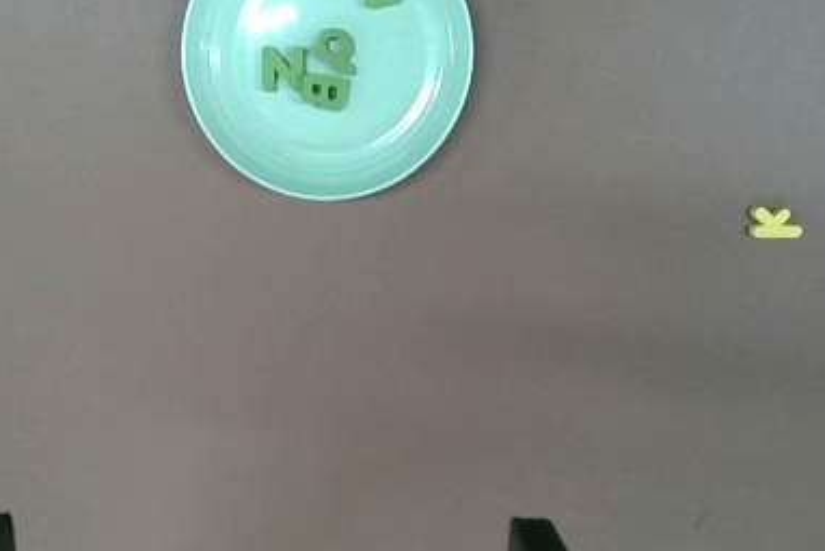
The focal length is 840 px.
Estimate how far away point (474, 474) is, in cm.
65.5
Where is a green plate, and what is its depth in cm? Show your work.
Pixel: (322, 119)
Edges: (182, 51), (471, 51)
Apparent size = 471 - 182 = 289 px
Actual size: about 19.9 cm
Distance = focal length * actual size / apparent size = 840 * 19.9 / 289 = 57.8 cm
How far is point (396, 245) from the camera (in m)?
0.621
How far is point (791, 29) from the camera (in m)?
0.574
